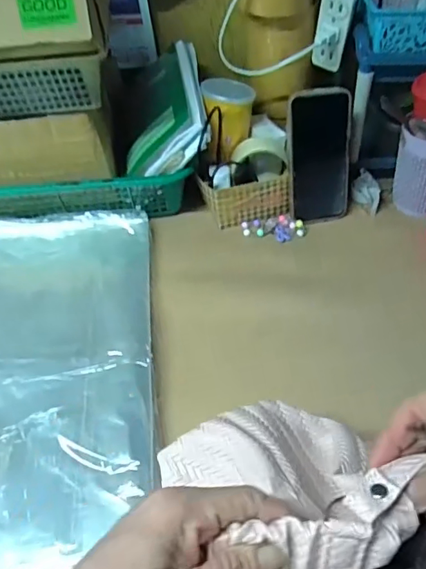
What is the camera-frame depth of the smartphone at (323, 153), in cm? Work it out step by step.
Edges: (318, 88), (318, 221)
Real span across the line of sight ≈ 17.4 cm
Span in the image = 221 - 88 = 133 px
Focal length ≈ 490 px
Depth = focal length · real span / span in the image = 490 · 17.4 / 133 = 64.1 cm
